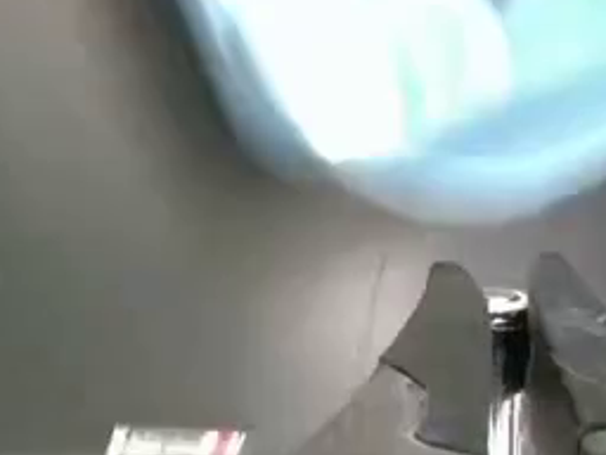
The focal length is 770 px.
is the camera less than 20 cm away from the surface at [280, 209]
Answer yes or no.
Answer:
No.
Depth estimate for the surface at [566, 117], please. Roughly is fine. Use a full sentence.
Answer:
The surface at [566, 117] sits 30 cm from the camera.
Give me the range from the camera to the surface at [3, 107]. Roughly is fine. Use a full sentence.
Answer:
The camera is separated from the surface at [3, 107] by 26 cm.
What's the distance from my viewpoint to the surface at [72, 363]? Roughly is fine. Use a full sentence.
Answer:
The surface at [72, 363] appears at a camera distance of 26 cm.
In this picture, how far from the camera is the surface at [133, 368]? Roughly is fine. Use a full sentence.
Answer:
The distance from the camera to the surface at [133, 368] is 27 cm.
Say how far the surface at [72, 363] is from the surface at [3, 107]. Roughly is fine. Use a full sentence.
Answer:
The distance from the surface at [72, 363] to the surface at [3, 107] is 9 cm.
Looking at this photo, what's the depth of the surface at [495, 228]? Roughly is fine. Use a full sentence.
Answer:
In this image, the depth of the surface at [495, 228] is roughly 30 cm.
